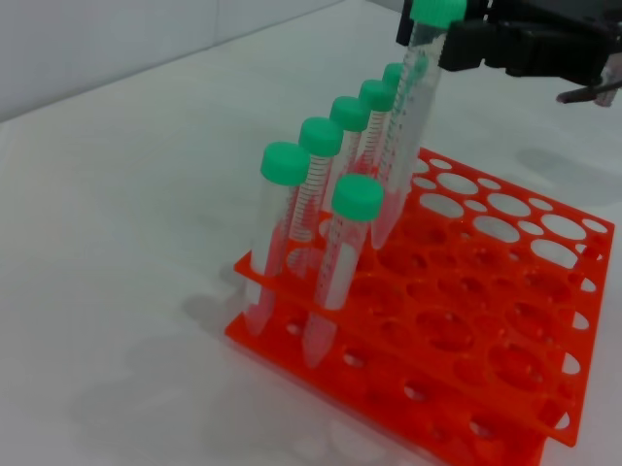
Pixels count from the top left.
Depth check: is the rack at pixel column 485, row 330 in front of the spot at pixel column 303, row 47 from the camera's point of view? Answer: Yes
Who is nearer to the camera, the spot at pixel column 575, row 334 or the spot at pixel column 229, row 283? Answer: The spot at pixel column 575, row 334
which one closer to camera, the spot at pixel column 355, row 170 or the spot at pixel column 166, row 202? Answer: The spot at pixel column 355, row 170
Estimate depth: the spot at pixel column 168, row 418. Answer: 27.4cm
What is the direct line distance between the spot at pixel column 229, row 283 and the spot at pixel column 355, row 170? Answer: 10.0cm
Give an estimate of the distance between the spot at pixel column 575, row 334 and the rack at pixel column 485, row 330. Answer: 5.0cm
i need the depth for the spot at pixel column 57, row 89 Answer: 49.1cm
